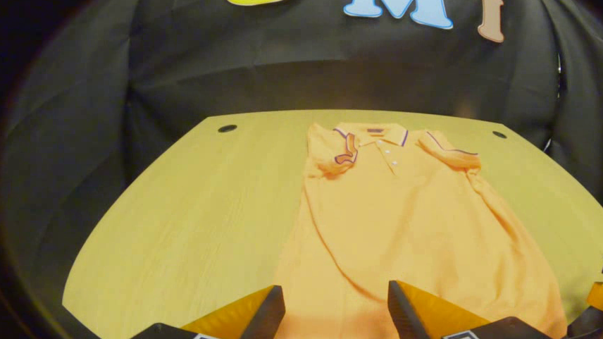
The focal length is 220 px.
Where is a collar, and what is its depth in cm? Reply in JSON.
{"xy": [370, 132], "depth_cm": 52.4}
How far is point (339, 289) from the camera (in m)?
0.21
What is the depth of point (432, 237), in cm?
26.4
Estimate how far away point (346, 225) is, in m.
0.29
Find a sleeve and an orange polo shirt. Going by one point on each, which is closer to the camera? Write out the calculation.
Sleeve: pixel (326, 146), depth ≈ 44.3 cm
Orange polo shirt: pixel (405, 218), depth ≈ 29.6 cm
Depths: 29.6 < 44.3
Closer: orange polo shirt
